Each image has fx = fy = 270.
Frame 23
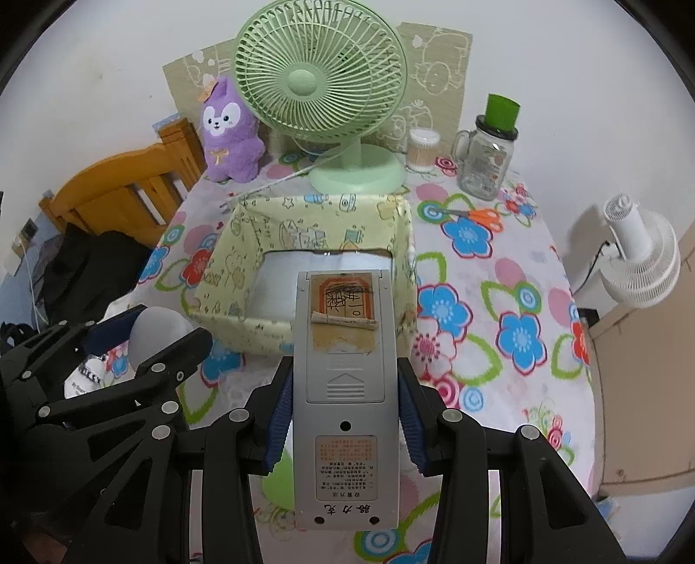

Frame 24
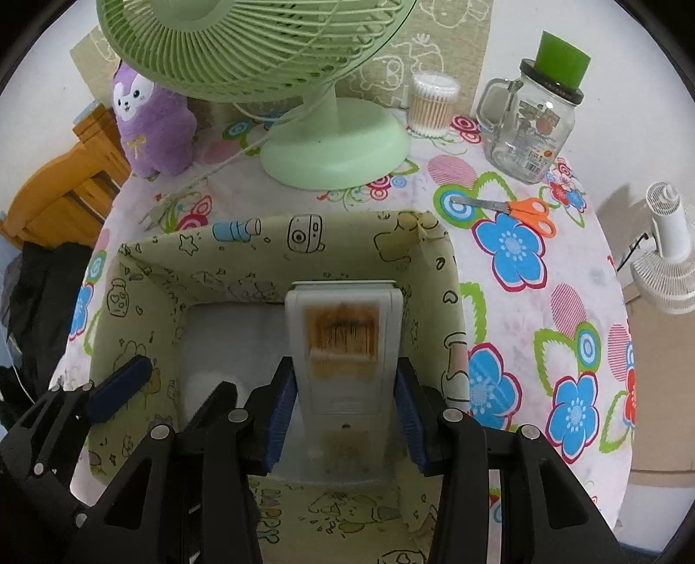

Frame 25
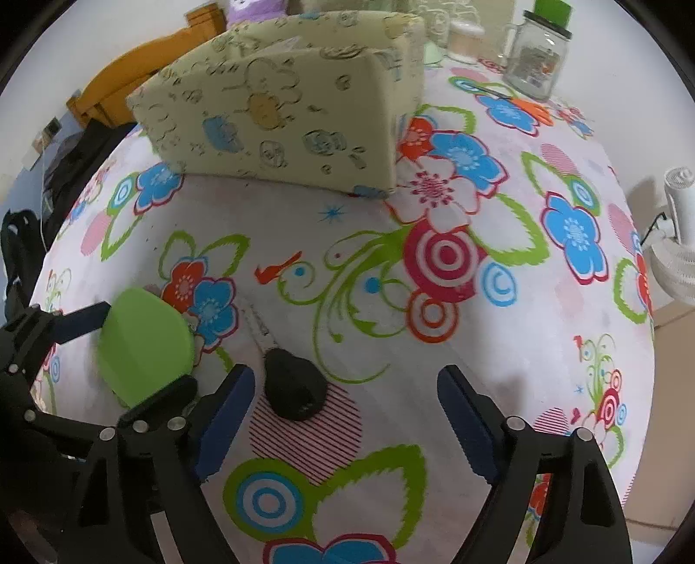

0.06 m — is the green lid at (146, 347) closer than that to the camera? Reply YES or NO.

NO

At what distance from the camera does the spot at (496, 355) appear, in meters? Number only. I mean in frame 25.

0.127

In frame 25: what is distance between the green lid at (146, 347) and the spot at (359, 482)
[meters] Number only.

0.141

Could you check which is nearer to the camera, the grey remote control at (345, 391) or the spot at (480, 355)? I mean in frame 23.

grey remote control at (345, 391)

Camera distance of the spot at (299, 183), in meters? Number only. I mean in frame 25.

0.167

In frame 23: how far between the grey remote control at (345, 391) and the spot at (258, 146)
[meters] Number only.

0.483

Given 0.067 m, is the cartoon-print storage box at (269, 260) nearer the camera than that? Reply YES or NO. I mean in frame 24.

NO

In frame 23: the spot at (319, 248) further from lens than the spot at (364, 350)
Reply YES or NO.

YES

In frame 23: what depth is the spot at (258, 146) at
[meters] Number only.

0.425

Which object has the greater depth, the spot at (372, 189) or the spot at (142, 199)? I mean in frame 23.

spot at (142, 199)

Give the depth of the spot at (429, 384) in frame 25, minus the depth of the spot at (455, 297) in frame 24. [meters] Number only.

0.024

